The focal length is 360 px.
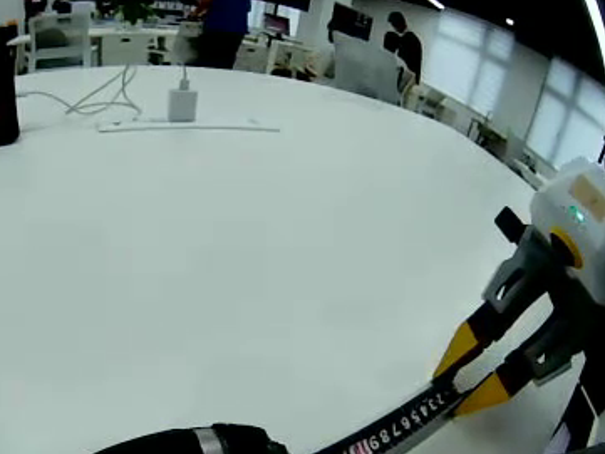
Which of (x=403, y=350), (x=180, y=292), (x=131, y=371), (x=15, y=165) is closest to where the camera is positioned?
(x=131, y=371)

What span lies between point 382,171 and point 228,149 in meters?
0.26

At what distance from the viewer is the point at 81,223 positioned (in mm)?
256

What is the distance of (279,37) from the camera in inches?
148.22

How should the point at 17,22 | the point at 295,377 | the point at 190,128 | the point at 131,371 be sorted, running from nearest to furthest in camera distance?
1. the point at 131,371
2. the point at 295,377
3. the point at 190,128
4. the point at 17,22

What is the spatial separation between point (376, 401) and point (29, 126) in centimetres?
55.7

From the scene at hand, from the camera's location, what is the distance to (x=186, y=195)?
1.109 feet

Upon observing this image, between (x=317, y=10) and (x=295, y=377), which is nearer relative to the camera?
(x=295, y=377)

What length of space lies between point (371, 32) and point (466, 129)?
1950 mm

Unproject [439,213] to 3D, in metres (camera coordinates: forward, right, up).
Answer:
(0.529, 0.216, 0.028)

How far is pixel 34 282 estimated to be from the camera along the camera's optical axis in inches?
7.49

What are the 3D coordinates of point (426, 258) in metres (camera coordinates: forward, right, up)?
(0.389, 0.142, -0.030)

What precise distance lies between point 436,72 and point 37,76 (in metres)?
5.67

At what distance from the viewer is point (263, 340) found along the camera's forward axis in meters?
0.22

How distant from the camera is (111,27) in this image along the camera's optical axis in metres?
2.81

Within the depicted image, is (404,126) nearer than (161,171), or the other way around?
(161,171)

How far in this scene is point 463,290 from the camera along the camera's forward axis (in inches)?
14.28

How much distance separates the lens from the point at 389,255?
363mm

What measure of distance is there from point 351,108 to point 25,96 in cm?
85.3

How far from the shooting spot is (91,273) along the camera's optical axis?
215 millimetres

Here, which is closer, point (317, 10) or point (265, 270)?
point (265, 270)

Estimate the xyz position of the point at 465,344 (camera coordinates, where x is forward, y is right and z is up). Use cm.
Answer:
(22.9, 12.2, -7.4)

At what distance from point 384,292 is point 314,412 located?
146 mm
